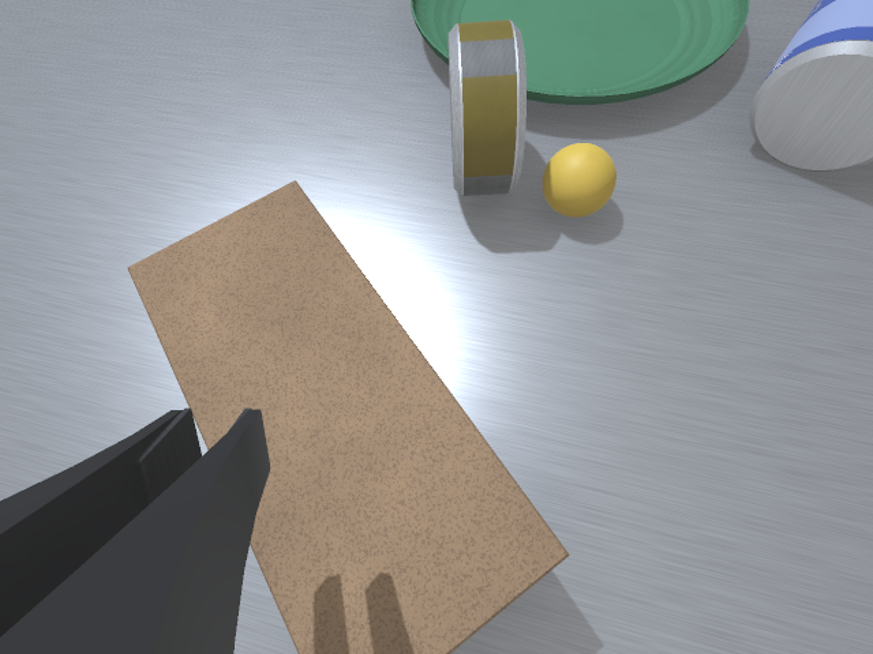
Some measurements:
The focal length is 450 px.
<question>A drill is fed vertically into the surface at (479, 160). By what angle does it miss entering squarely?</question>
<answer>About 79 degrees</answer>
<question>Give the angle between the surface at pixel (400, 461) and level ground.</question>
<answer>About 0 degrees</answer>
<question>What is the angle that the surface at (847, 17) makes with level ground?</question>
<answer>About 33 degrees</answer>
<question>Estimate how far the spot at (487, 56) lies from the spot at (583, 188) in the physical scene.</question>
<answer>About 8.0 cm</answer>
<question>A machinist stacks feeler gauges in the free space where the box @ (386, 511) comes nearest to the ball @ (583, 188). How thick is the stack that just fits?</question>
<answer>About 11.6 cm</answer>
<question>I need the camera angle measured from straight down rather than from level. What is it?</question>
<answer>About 26 degrees</answer>
